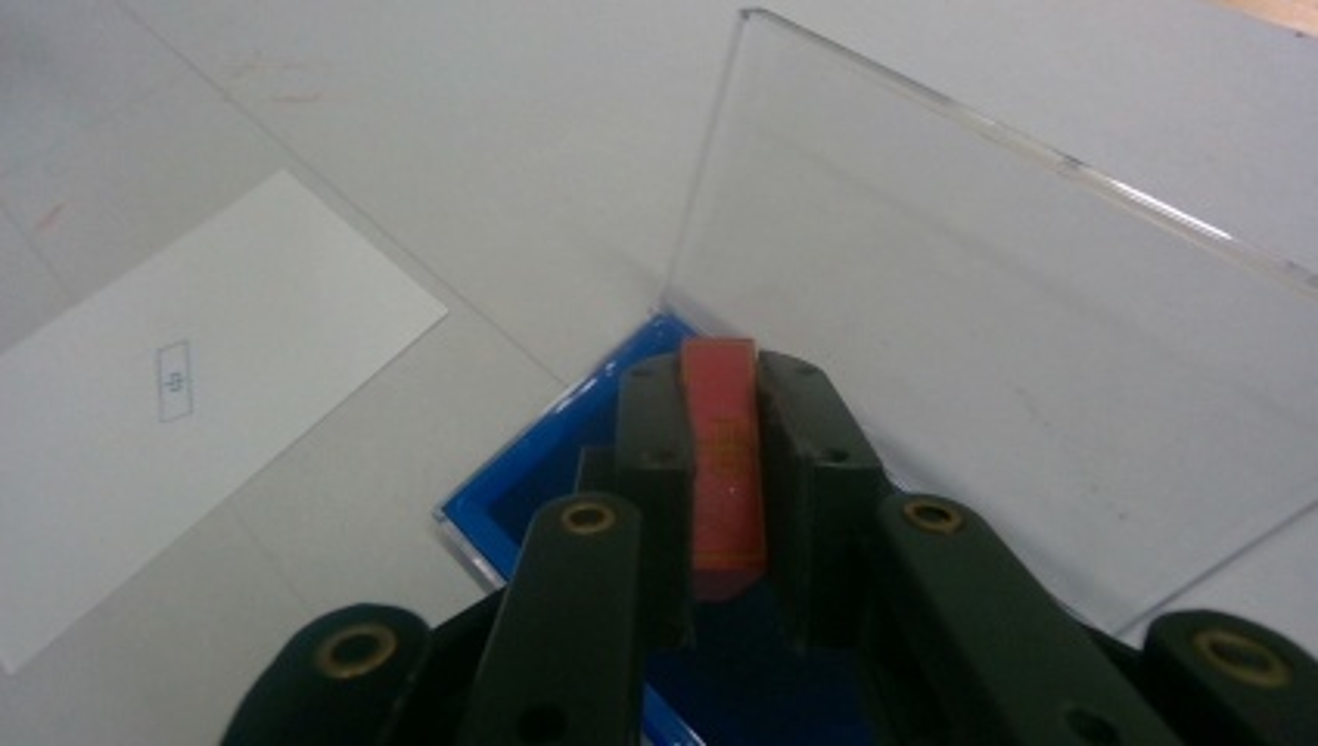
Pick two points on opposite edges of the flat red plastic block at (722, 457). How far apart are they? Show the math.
Physical span: about 4.1 cm
Opposite edges: (717, 338), (729, 599)
Span in pixels = sqrt((729 - 717)^2 + (599 - 338)^2) = 261 px
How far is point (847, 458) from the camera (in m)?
0.08
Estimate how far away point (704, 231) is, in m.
0.23
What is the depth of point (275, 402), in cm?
20.9
